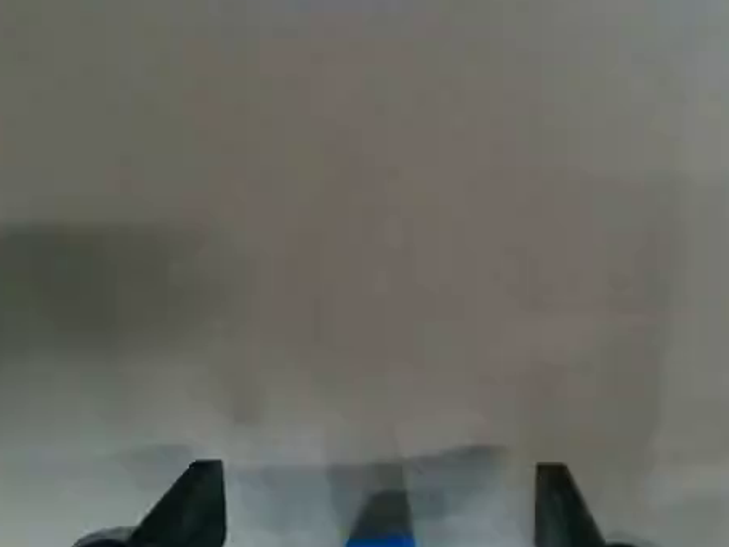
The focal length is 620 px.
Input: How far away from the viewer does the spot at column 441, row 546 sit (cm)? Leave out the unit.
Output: 17.1
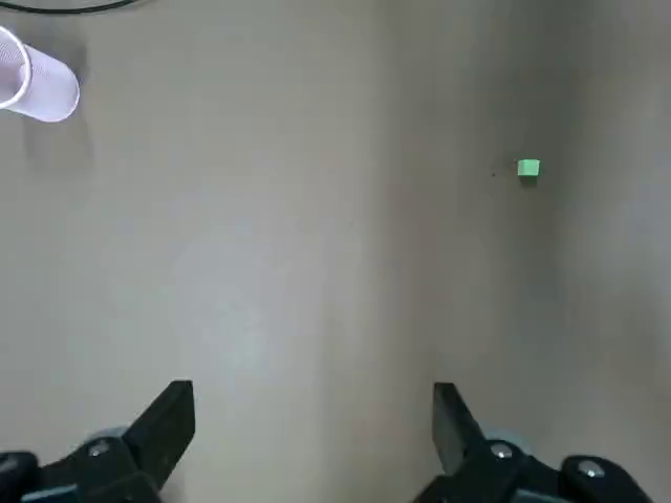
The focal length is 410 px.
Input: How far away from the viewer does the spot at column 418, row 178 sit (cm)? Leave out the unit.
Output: 56.8
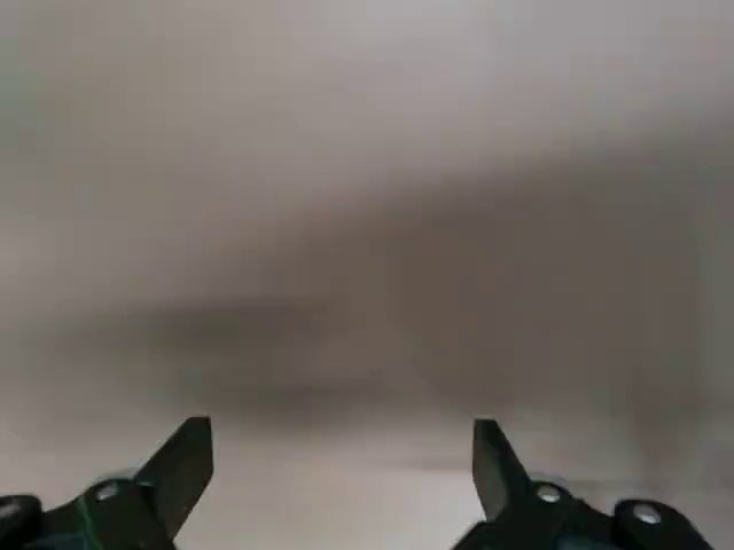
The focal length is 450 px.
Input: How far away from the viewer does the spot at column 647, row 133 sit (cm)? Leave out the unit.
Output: 14.6
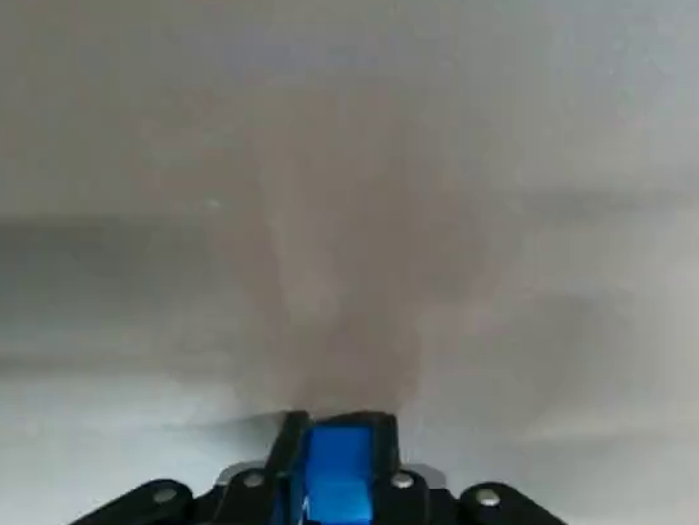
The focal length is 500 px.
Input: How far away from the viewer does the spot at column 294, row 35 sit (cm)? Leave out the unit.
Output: 11.2
